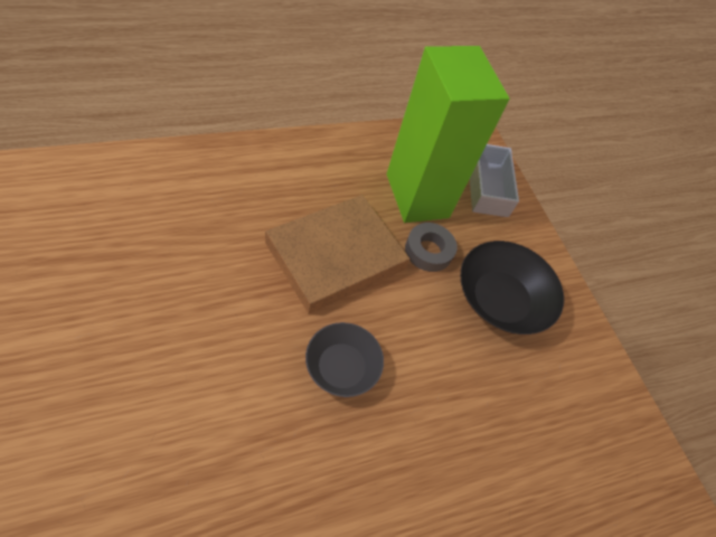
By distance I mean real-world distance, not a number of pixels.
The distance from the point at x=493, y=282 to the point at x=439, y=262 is 2.9 inches.
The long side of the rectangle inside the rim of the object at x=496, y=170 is 3.7 inches.
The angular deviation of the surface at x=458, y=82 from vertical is 90°.
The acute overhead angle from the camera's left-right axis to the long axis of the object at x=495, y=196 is 87°.
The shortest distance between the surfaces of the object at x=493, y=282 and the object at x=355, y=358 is 4.6 inches.
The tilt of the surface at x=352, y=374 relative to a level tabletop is 0°.
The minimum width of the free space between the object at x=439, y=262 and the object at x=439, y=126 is 0.6 inches.
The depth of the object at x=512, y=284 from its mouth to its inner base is 1.1 inches.
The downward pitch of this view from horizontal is 56°.
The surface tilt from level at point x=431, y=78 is 90°.
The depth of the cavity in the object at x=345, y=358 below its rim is 0.8 inches.
